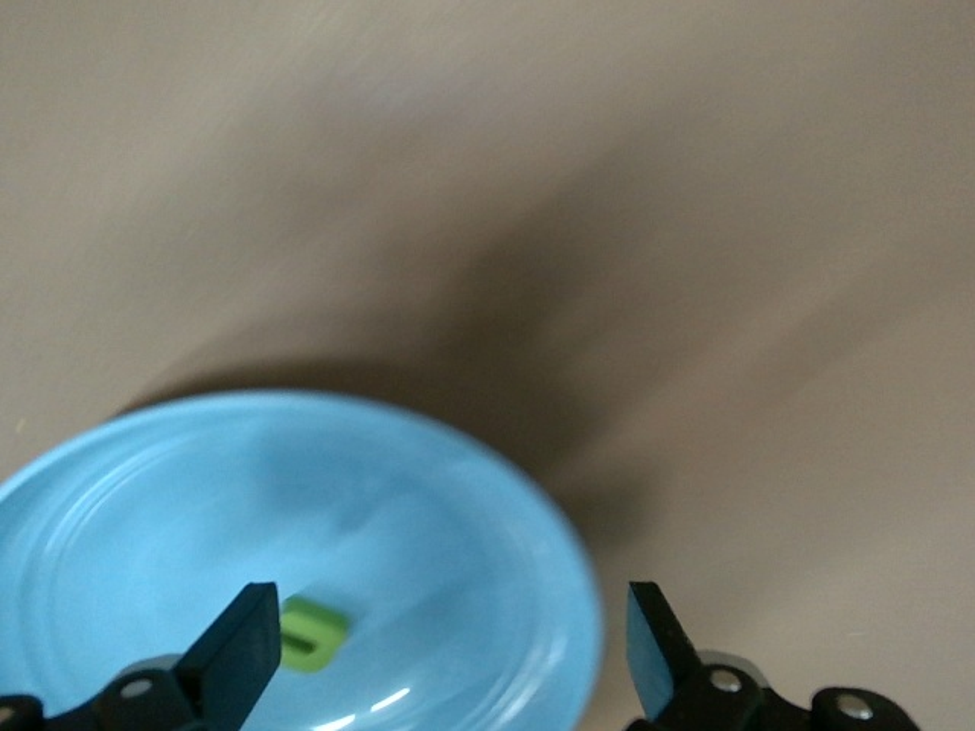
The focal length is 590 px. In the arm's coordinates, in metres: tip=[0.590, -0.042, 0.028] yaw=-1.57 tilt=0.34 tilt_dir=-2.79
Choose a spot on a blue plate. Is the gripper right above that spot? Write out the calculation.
Blue plate: at (503, 518)
Going straight down, the gripper lands at: (449, 534)
Error right in the picture: about 0.017 m
Error up in the picture: about 0.007 m
Picture right, in the arm's axes = (cos(yaw), sin(yaw)) = (cos(-1.57), sin(-1.57)) = (0.001, -1.000)
Picture up, in the arm's axes = (-sin(yaw), cos(yaw)) = (1.000, 0.001)
Move = error right * picture right + error up * picture up = 0.017 * (0.001, -1.000) + 0.007 * (1.000, 0.001) = (0.007, -0.017) m
Target = tip + move = (0.590, -0.042) + (0.007, -0.017) = (0.597, -0.059) m
Length of the move = sqrt(0.007^2 + (-0.017)^2) = 0.018 m
Lined up (within 0.02 m)? 0.018 < 0.02, so yes
